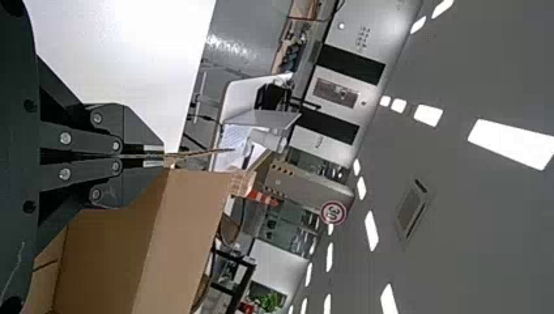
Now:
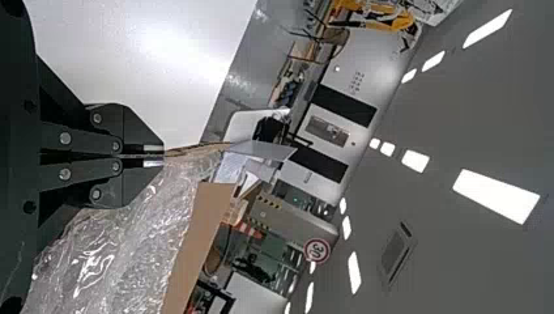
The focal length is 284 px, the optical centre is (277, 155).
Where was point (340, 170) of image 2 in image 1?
[351, 132]
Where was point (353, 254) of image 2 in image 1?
[369, 213]
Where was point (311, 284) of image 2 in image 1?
[330, 245]
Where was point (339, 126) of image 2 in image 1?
[347, 86]
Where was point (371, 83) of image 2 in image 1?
[378, 37]
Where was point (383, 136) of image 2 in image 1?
[393, 93]
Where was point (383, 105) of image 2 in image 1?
[391, 60]
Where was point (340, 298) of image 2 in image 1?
[359, 256]
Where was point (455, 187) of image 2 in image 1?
[470, 138]
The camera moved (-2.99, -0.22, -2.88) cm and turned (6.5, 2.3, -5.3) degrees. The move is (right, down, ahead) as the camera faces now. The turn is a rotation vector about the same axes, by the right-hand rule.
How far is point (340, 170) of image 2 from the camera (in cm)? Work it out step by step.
Match in image 1: (351, 132)
Lens distortion: small
With the camera's turn undone = (351, 132) rotated by (-6.5, -2.3, 5.3) degrees = (339, 171)
Disparity in x = 339 − 340 = -1 px, too small to triangulate
Depth by eye ≈ 1083.1 cm
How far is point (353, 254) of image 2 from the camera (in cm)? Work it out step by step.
Match in image 1: (369, 213)
Lens distortion: small
With the camera's turn undone = (369, 213) rotated by (-6.5, -2.3, 5.3) degrees = (352, 255)
Disparity in x = 352 − 353 = -1 px, too small to triangulate
Depth by eye ≈ 608.9 cm
